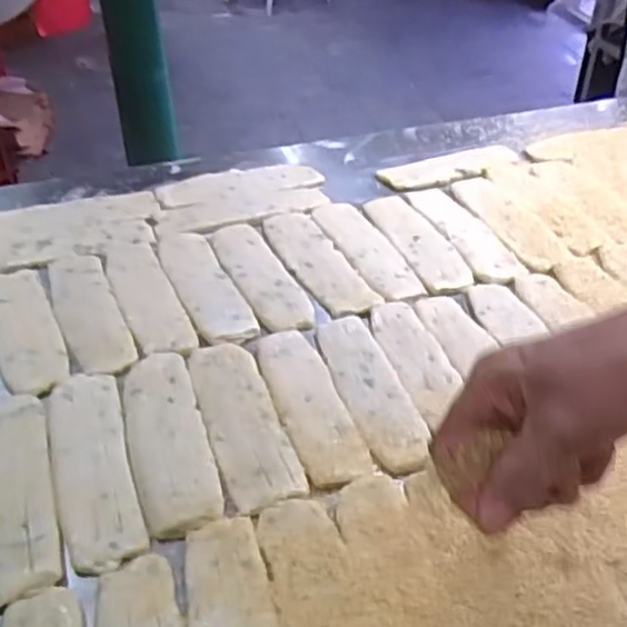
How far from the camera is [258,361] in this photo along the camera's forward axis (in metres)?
0.651

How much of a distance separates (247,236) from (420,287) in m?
0.202

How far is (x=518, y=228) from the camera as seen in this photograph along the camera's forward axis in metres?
0.838

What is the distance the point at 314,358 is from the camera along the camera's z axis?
2.141ft

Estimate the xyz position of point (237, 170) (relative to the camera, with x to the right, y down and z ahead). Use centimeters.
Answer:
(-9.4, -17.7, 94.0)

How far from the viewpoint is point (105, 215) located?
84.1 cm

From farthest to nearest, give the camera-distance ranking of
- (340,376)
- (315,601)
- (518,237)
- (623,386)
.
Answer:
(518,237), (340,376), (315,601), (623,386)

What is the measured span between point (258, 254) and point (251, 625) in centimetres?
42.2

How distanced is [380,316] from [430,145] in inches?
16.10

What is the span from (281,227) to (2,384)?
0.342 metres

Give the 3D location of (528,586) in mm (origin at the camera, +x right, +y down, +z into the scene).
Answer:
(136, 173, 468)

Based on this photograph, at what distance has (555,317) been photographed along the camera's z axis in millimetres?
707

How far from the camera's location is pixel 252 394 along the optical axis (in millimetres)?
611

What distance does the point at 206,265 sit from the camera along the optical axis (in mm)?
766

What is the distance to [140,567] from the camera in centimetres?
48.0

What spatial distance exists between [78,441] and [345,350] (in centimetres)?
23.4

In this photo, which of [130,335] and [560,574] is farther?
[130,335]

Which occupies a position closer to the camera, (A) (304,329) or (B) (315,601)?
(B) (315,601)

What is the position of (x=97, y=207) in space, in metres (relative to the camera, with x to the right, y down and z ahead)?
(-0.242, -0.119, 0.850)

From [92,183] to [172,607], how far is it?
1.951 feet

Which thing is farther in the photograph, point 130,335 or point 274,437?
point 130,335

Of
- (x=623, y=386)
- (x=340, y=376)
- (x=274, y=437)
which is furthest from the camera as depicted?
(x=340, y=376)

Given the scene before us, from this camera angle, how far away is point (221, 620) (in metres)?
0.450
